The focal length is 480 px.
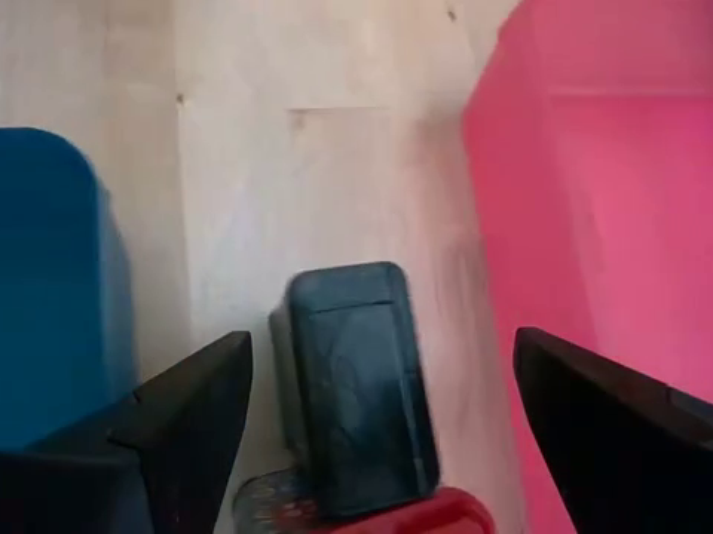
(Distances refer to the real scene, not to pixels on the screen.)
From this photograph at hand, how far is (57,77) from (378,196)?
140mm

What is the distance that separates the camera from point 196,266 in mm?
188

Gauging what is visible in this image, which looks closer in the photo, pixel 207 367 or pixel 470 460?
pixel 207 367

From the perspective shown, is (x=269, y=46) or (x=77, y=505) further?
(x=269, y=46)

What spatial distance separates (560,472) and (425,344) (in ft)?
0.380

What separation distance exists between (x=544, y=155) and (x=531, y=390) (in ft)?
0.326

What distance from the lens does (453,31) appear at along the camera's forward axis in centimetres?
23.7

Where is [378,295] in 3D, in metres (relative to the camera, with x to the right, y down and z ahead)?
(0.005, 0.007, 0.121)

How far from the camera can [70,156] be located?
125 millimetres

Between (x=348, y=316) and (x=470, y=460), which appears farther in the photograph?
(x=470, y=460)

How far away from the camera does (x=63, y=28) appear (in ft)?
0.636

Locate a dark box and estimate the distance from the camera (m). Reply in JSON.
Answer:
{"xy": [355, 377], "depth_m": 0.115}

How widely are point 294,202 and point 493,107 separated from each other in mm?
91

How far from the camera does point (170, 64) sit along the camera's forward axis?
0.201 meters

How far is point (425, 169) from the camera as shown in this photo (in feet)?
0.719

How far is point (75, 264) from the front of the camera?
17.8 cm

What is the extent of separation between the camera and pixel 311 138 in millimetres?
209

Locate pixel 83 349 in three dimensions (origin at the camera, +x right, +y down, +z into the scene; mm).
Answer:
(-101, 30, 173)
